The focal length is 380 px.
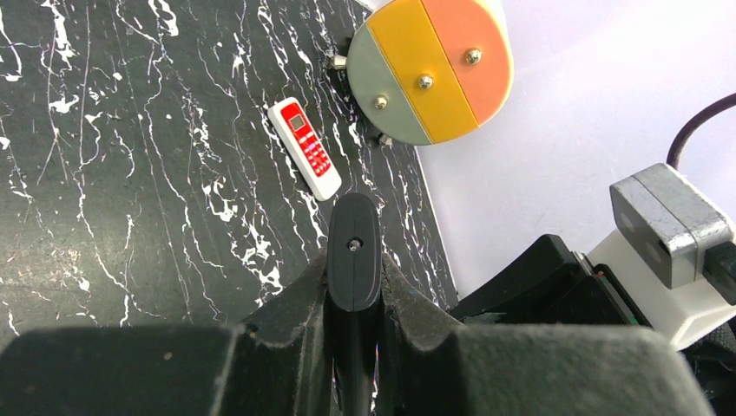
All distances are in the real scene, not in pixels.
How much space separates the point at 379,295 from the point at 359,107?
59.1 centimetres

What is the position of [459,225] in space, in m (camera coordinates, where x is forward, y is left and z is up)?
(0.858, -0.224, -0.032)

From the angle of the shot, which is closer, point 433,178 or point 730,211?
point 730,211

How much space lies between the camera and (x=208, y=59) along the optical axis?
1.300ft

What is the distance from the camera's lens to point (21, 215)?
9.26 inches

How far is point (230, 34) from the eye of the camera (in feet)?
1.420

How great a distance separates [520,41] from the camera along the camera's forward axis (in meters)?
0.750

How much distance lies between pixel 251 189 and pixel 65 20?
0.663 ft

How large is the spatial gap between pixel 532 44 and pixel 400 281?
79.5 cm

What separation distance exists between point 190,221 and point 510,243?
0.672m

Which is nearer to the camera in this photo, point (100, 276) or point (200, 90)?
point (100, 276)

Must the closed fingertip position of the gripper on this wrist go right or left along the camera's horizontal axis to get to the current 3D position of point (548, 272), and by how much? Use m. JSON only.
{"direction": "right", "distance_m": 0.102}

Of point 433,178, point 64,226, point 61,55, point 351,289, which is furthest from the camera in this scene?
point 433,178

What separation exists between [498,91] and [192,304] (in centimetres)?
48.7

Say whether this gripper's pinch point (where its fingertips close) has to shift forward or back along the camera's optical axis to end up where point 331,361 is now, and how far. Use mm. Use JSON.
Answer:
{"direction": "back", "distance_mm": 46}

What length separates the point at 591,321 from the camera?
0.611 feet

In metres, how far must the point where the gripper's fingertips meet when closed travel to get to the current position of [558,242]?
0.122

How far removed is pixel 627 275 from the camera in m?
0.186

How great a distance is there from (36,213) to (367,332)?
0.259 m

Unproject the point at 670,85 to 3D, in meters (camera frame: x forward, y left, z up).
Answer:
(0.630, -0.526, 0.215)

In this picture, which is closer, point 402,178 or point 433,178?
point 402,178

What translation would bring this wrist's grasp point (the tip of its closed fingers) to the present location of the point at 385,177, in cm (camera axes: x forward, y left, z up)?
(52.4, -4.6, 7.9)

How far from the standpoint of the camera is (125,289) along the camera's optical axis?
275mm

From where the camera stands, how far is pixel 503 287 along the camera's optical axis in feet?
0.697

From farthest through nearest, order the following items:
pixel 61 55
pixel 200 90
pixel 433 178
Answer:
pixel 433 178 > pixel 200 90 > pixel 61 55

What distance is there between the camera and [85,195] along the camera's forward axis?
0.268 m

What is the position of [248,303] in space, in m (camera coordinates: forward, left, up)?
(0.362, 0.109, -0.089)
